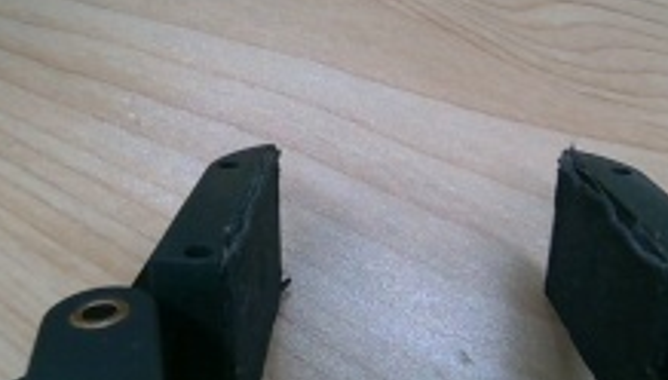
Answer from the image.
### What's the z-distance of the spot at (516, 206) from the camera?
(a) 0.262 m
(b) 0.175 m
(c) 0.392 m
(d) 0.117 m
d

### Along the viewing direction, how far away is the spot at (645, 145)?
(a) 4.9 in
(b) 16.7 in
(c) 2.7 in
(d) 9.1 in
a

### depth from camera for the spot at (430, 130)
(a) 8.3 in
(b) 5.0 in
b

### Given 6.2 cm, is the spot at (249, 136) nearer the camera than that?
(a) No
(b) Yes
a

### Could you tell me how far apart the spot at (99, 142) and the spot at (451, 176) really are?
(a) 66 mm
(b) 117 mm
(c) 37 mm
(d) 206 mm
a

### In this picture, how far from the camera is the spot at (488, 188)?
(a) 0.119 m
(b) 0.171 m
a

